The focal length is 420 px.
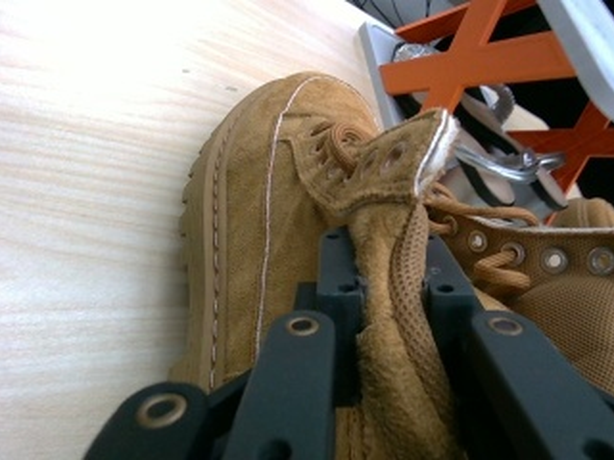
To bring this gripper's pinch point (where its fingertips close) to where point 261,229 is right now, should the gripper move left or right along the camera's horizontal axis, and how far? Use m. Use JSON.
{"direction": "left", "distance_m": 0.036}

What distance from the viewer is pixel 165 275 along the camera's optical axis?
0.22 m

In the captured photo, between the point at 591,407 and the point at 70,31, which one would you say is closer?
the point at 591,407

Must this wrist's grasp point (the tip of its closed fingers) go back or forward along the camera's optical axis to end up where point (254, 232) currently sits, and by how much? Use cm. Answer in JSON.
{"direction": "forward", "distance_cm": 5.1}

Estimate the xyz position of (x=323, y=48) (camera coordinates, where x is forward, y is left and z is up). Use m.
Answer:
(0.402, -0.016, 0.176)

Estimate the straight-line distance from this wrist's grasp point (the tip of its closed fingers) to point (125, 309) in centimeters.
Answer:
14.0

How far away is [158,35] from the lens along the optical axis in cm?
29.0

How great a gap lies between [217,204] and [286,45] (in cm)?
25.0

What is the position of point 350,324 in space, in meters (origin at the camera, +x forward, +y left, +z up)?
(0.081, -0.009, -0.019)

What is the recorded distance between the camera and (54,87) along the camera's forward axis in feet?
0.76

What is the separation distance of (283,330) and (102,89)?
230 mm

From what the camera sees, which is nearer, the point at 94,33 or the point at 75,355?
the point at 75,355

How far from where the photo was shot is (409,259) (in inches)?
3.44

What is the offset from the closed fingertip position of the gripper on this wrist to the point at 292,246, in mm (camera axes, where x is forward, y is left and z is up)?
(38, 24, 2)

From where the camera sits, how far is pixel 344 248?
0.329 ft

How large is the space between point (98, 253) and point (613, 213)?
1.799 feet

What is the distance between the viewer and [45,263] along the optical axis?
0.628ft

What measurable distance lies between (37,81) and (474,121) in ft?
1.34

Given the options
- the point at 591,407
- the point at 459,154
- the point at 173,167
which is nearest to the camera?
the point at 591,407

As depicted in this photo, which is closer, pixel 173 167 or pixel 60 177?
pixel 60 177

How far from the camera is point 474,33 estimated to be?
1.070ft

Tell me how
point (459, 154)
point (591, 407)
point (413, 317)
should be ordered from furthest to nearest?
point (459, 154)
point (413, 317)
point (591, 407)

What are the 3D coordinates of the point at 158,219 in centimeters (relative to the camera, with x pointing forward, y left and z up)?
(23.0, 7.9, 0.6)

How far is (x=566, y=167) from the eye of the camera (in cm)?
46.4

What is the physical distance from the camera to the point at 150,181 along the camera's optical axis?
9.36 inches

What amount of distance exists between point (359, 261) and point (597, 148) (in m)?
0.48

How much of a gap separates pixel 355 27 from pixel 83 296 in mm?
402
